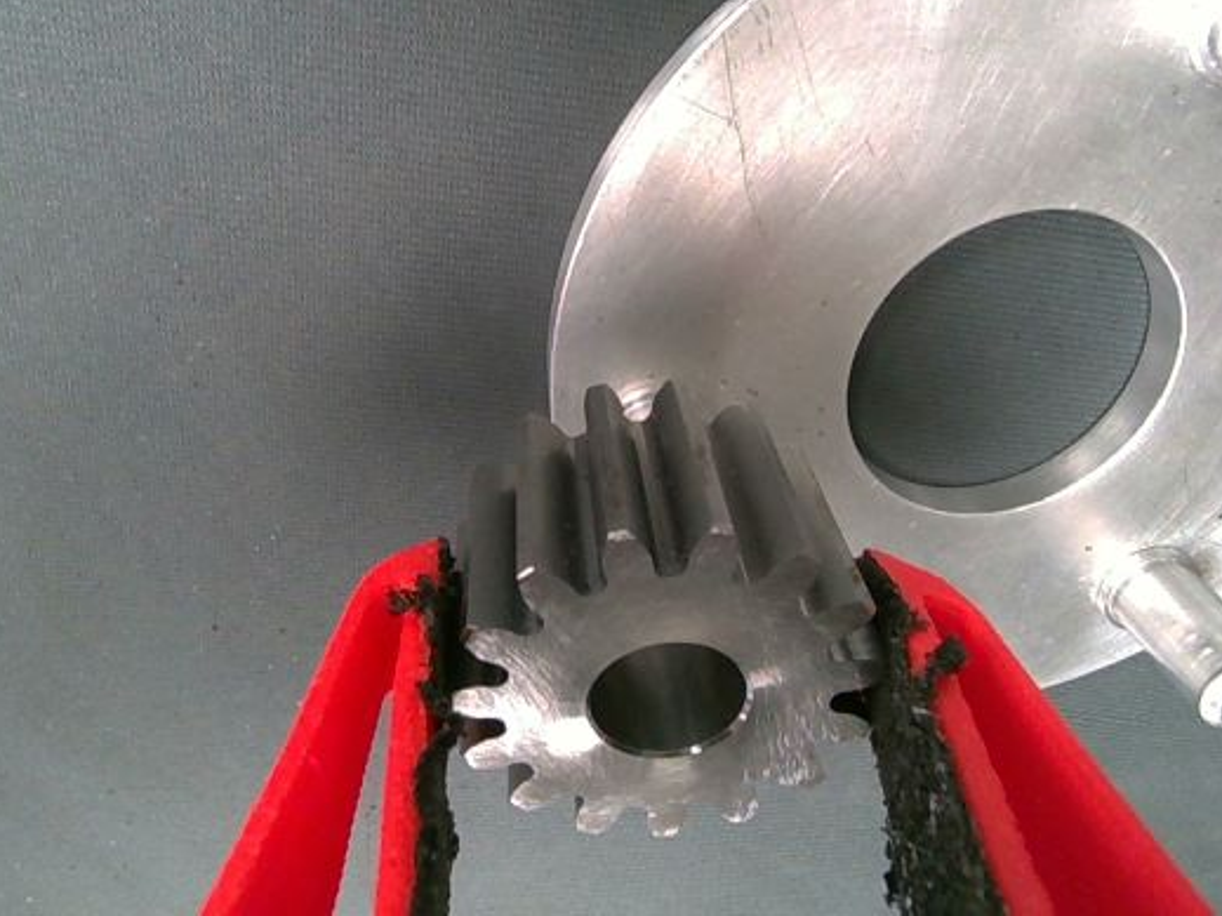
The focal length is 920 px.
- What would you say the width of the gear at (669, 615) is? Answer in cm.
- around 3.6 centimeters
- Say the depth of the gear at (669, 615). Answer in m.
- around 0.082 meters
